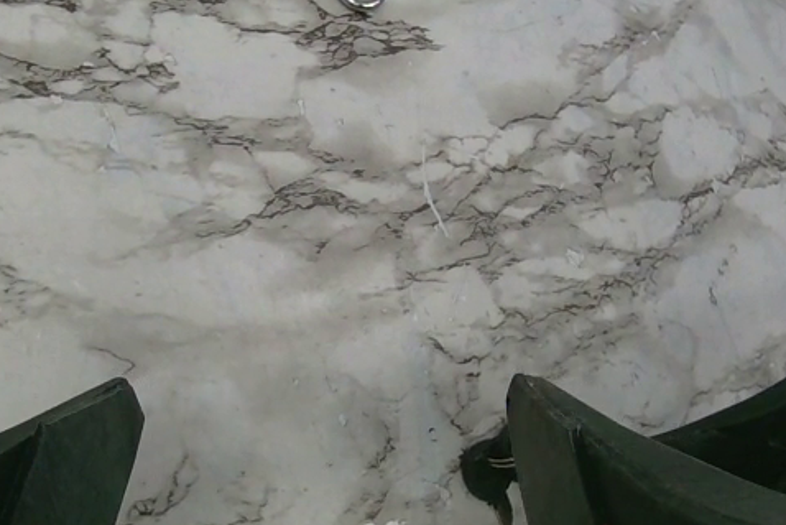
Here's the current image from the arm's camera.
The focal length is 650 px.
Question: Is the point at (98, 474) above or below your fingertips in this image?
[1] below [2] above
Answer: [1] below

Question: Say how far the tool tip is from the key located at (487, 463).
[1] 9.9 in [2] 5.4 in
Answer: [2] 5.4 in

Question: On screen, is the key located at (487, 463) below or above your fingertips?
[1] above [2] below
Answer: [2] below

